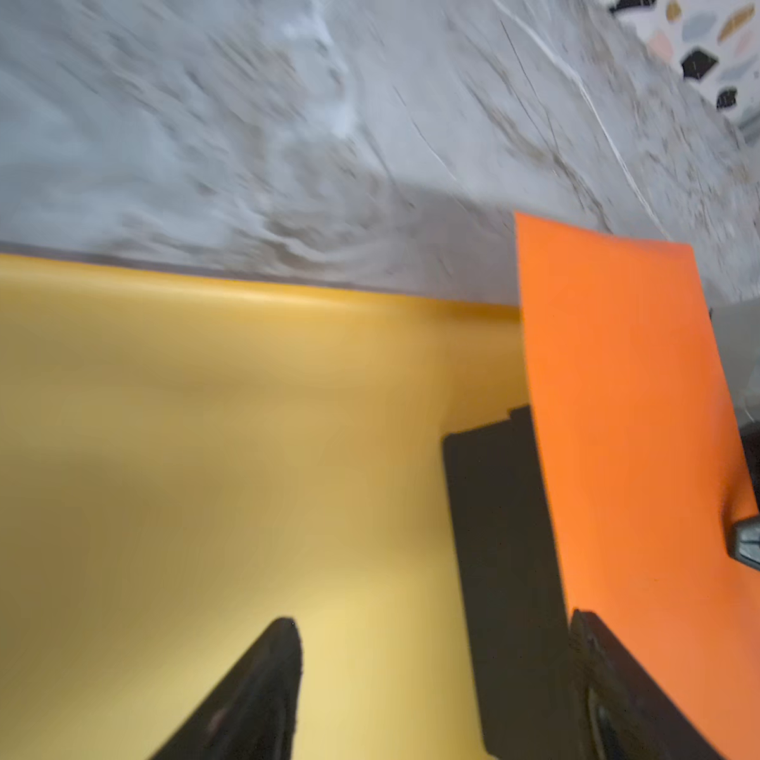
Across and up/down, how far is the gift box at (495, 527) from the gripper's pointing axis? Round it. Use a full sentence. Move the gripper 2 cm to the right and 3 cm down.
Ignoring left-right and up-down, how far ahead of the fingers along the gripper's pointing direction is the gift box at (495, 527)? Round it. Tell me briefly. Close to 6 cm.
